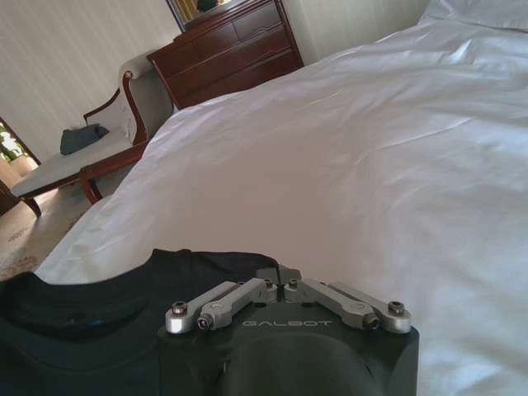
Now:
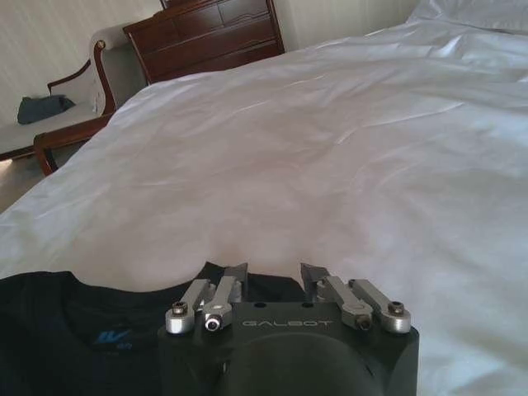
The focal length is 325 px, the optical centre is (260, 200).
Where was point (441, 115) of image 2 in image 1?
[450, 131]
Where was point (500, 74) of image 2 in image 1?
[509, 81]
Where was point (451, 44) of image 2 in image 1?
[462, 49]
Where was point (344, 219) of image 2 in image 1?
[363, 240]
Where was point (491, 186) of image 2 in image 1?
[495, 202]
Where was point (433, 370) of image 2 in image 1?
[442, 374]
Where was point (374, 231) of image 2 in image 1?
[389, 251]
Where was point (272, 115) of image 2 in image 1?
[293, 139]
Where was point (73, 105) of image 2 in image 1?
[108, 132]
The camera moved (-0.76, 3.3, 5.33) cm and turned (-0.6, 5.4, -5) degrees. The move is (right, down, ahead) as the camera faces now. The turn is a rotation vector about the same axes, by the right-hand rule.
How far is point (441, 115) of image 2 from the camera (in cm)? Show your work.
Same point in image 1: (450, 131)
Lens distortion: small
Without the rotation = (450, 131) rotated by (0.6, -5.4, 5) degrees = (416, 146)
Disparity in y = 146 - 115 = 31 px
Pixels from centre = 146 - 200 = -54 px
Depth = (focal length * move down - pixels from centre * move ahead) / disparity = (325 * 3.3 - (-54) * 5.33) / 31 = (1072.5 - (-287.82)) / 31 = 1360.32 / 31 = 43.9 cm
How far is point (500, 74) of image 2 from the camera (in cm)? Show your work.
Same point in image 1: (509, 81)
Lens distortion: small
Without the rotation = (509, 81) rotated by (0.6, -5.4, 5) degrees = (473, 105)
Disparity in y = 105 - 74 = 31 px
Pixels from centre = 105 - 200 = -95 px
Depth = (focal length * move down - pixels from centre * move ahead) / disparity = (325 * 3.3 - (-95) * 5.33) / 31 = (1072.5 - (-506.35)) / 31 = 1578.85 / 31 = 50.9 cm
